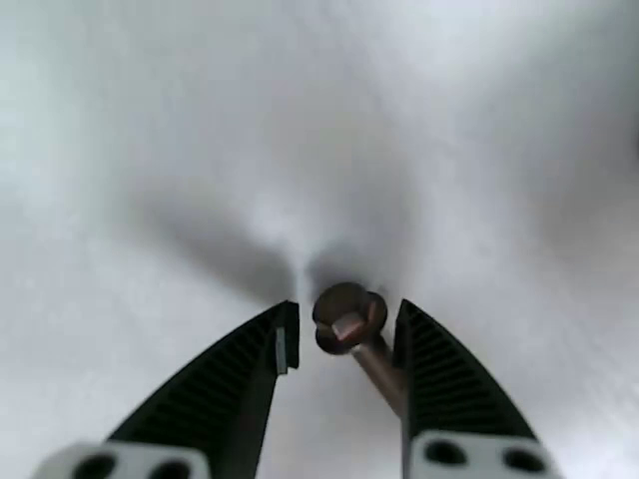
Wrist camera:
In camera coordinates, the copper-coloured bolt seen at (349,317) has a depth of 121 millimeters.
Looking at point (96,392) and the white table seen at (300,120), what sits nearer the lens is the white table seen at (300,120).
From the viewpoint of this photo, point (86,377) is 130 millimeters away.
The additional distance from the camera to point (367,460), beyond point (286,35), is 51 millimeters.
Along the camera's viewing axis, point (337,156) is 115 millimeters out.
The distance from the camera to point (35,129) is 104 millimeters.
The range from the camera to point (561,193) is 127 millimeters.
